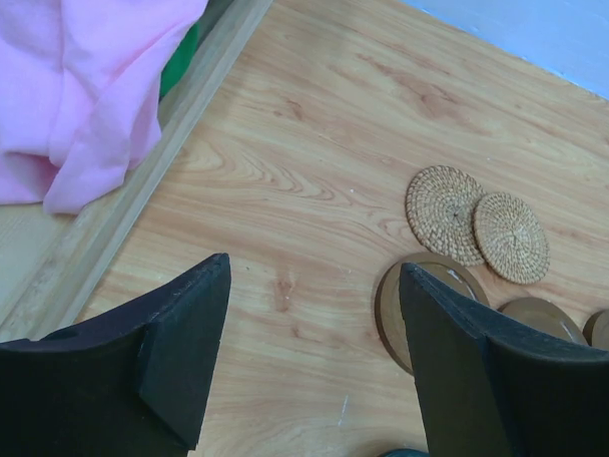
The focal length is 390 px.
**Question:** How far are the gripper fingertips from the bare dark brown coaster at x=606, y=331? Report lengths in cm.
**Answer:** 38.0 cm

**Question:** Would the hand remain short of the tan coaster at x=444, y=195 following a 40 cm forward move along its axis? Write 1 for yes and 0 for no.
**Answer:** 0

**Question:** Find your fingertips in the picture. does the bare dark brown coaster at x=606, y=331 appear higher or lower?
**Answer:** Lower

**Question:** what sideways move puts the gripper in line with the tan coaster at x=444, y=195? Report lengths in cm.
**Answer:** Right by 12.5 cm

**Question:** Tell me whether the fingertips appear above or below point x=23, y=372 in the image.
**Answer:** Above

